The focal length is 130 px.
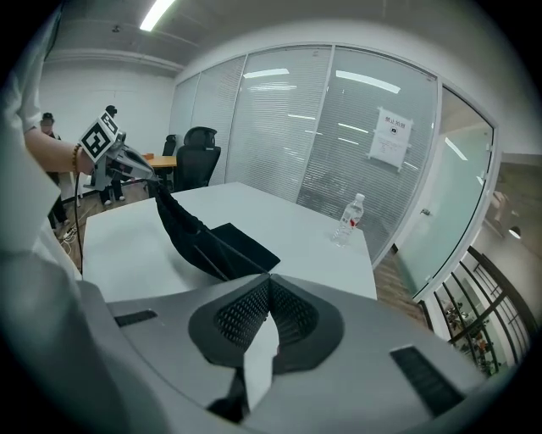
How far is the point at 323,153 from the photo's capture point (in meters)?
1.095

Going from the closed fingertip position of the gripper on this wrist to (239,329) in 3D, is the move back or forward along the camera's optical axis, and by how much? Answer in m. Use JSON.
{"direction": "back", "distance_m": 0.035}

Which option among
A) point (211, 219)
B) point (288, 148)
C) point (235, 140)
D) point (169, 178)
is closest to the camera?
point (211, 219)

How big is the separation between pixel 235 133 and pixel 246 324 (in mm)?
1847

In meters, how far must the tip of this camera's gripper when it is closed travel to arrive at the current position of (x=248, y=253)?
0.268

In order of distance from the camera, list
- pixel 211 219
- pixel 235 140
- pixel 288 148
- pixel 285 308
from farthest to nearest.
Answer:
pixel 235 140 > pixel 288 148 > pixel 211 219 > pixel 285 308

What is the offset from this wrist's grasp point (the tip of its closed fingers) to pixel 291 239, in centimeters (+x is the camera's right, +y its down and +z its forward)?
(8.4, 4.1, 36.9)

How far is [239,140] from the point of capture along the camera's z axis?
147.7 centimetres

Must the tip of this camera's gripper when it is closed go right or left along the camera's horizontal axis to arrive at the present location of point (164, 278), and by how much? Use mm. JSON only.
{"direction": "left", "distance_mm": 235}

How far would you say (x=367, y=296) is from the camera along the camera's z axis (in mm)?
282

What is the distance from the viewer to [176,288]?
0.708 feet

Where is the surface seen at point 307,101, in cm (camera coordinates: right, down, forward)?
(35.7, -110.3, 98.7)

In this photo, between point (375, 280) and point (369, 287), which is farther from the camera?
point (375, 280)

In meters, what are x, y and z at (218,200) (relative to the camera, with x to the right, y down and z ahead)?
(-0.278, -0.073, 0.641)

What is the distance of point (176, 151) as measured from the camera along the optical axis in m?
2.240

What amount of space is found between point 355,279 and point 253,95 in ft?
6.235

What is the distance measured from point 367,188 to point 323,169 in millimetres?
442

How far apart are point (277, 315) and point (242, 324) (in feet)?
0.105

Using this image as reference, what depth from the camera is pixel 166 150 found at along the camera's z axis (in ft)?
7.143

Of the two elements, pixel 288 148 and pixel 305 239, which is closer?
pixel 305 239

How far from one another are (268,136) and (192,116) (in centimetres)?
171.2

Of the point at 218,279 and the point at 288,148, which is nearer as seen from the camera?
the point at 218,279

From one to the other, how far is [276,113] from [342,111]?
668 millimetres

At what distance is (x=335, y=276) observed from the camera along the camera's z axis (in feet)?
1.121

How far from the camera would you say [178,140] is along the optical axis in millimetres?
2136

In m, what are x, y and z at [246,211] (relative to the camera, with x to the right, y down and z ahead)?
(-0.119, -0.014, 0.599)

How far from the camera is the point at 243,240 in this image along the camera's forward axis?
1.333 feet
